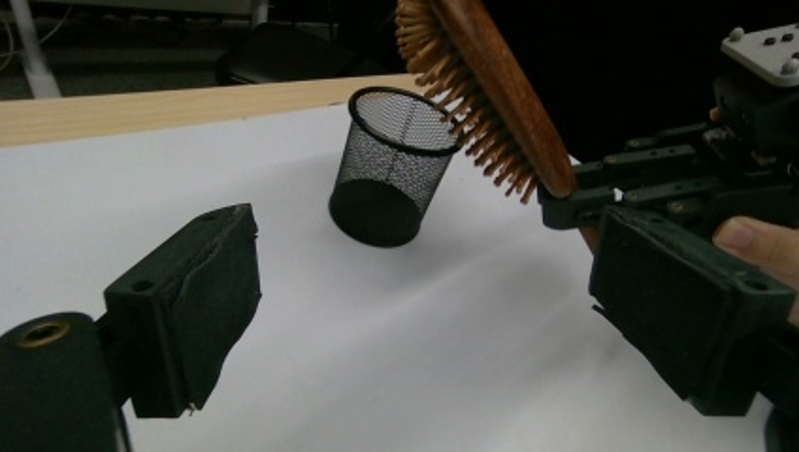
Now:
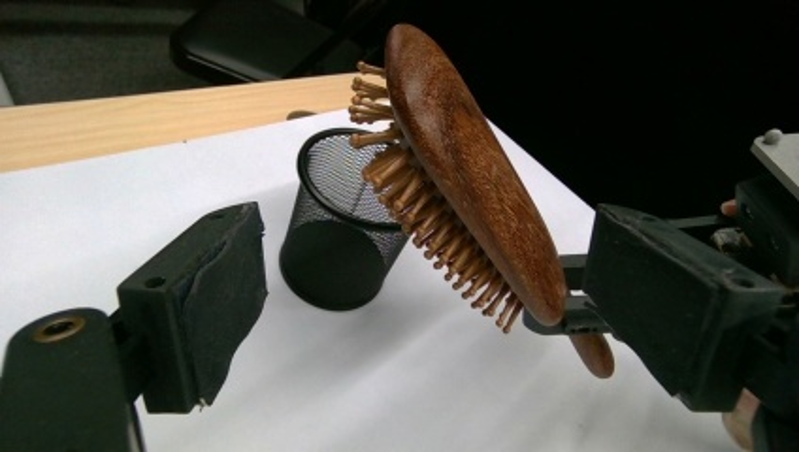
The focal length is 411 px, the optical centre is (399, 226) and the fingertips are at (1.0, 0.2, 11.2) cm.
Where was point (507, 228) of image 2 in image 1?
[518, 94]
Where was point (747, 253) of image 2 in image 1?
[732, 143]
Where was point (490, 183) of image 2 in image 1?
[503, 59]
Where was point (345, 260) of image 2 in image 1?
[386, 208]
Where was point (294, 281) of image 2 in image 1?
[343, 223]
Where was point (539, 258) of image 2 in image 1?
[546, 127]
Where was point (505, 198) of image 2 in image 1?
[515, 75]
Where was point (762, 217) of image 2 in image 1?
[735, 103]
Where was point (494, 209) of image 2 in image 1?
[508, 77]
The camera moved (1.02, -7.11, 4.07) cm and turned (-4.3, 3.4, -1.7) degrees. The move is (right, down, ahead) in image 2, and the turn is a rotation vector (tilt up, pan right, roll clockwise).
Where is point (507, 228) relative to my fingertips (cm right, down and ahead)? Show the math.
Same point in image 1: (518, 94)
Lens distortion: small
Without the rotation = (518, 94) rotated by (4.3, -3.4, 1.7) degrees = (499, 65)
Parallax in y = 65 - 228 = -163 px
Pixels from centre = 65 - 226 = -161 px
Depth = (focal length * move down - pixels from centre * move ahead) / parallax = (411 * (-7.11) - (-161) * 4.07) / (-163) = (-2922.21 - (-655.27)) / (-163) = -2266.94 / (-163) = 13.9 cm
Right of the camera = (x - centre x) * depth / focal length = (507 - 399) * 13.9 / 411 = 3.7 cm
Down from the camera = (y - centre y) * depth / focal length = (228 - 226) * 13.9 / 411 = 0.1 cm
Offset = (right, down, depth) - fingertips = (3.7, 0.1, 13.9) - (1.0, 0.2, 11.2) = (2.7, -0.1, 2.7) cm
Between the fingers? no
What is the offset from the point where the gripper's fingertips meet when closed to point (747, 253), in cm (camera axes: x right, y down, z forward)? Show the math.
Same point in image 1: (732, 143)
Lens distortion: small
Without the rotation = (732, 143) rotated by (4.3, -3.4, 1.7) degrees = (701, 124)
Parallax in y = 124 - 253 = -129 px
Pixels from centre = 124 - 226 = -102 px
Depth = (focal length * move down - pixels from centre * move ahead) / parallax = (411 * (-7.11) - (-102) * 4.07) / (-129) = (-2922.21 - (-415.14)) / (-129) = -2507.07 / (-129) = 19.4 cm
Right of the camera: about 16.6 cm
Down from the camera: about 1.3 cm
Offset = (right, down, depth) - fingertips = (16.6, 1.3, 19.4) - (1.0, 0.2, 11.2) = (15.6, 1.1, 8.2) cm
Between the fingers? no
